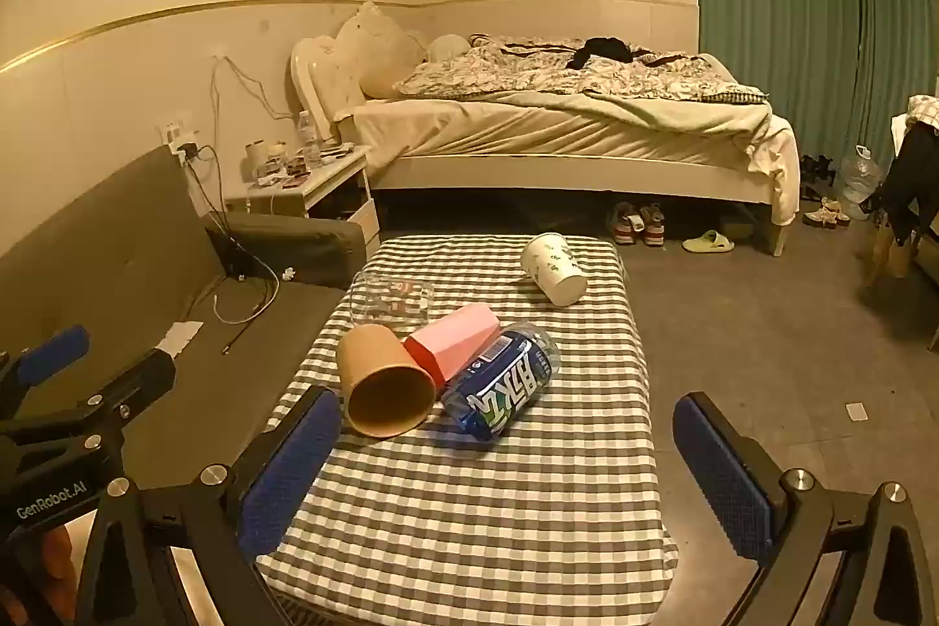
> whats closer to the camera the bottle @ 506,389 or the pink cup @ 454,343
bottle
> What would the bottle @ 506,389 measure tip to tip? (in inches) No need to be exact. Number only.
5
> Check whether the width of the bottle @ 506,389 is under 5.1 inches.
yes
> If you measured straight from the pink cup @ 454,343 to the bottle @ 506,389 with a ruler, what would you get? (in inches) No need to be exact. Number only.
3
